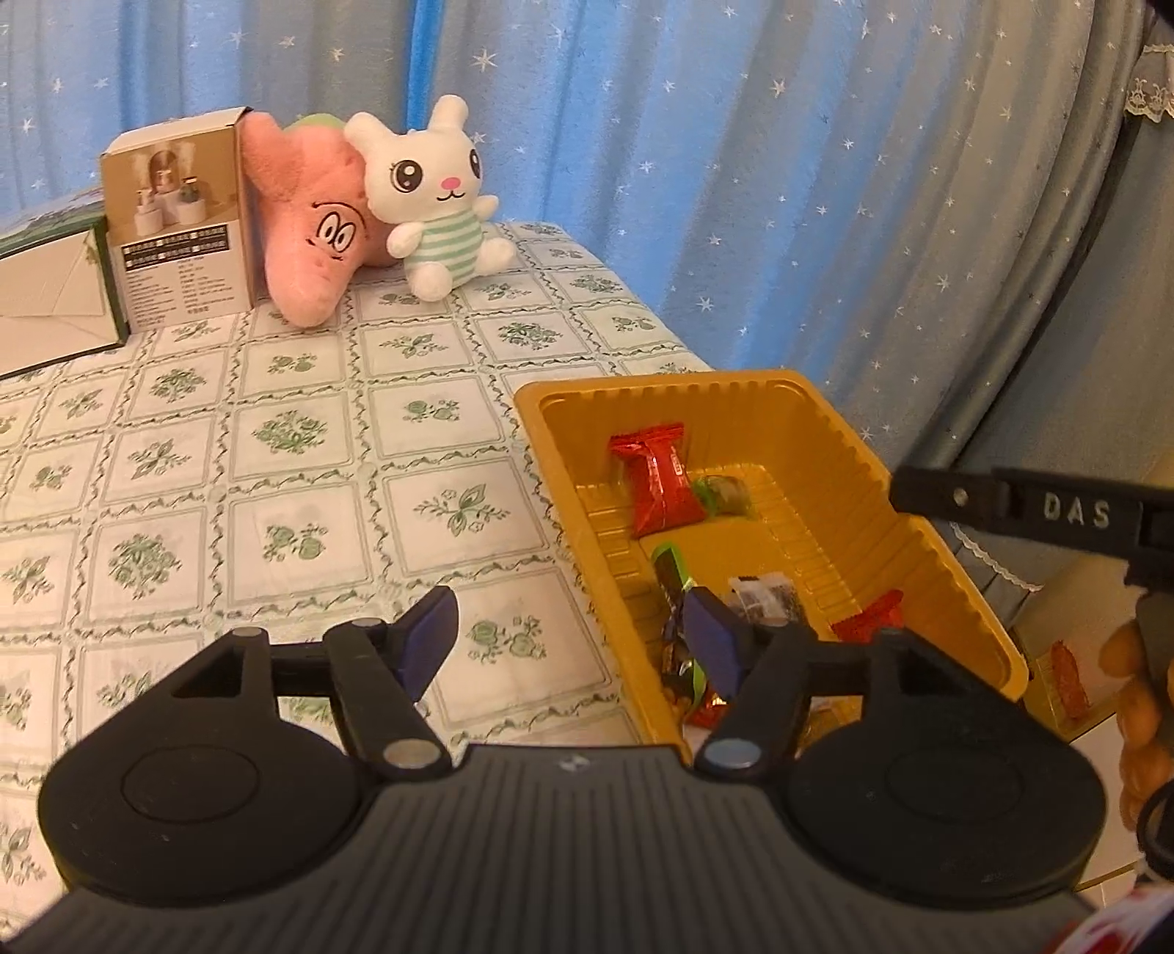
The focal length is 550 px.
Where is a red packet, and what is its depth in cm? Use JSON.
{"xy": [657, 481], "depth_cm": 32.4}
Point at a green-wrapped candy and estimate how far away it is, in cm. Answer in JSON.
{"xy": [723, 494], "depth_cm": 35.7}
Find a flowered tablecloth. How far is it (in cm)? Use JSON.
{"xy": [219, 456], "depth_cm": 31.1}
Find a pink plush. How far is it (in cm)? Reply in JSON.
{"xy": [315, 228], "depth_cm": 42.4}
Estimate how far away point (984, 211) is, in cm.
71.1
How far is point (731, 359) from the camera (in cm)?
91.2
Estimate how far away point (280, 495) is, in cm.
30.2
